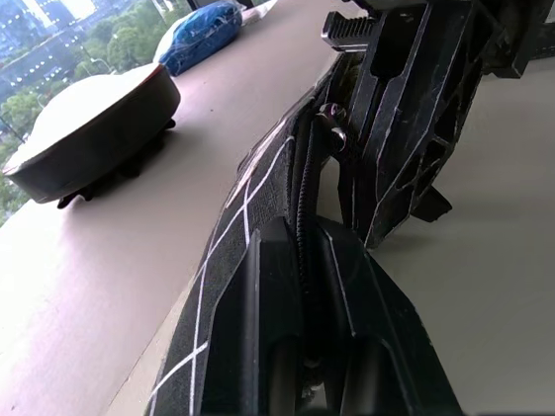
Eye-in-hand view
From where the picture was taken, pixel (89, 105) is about 0.37 metres away.
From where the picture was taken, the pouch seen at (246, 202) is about 0.13 metres away.
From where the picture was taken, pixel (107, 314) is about 0.25 metres away.
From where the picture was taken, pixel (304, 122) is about 0.13 metres away.
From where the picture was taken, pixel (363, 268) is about 0.07 metres away.
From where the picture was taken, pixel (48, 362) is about 0.24 metres away.
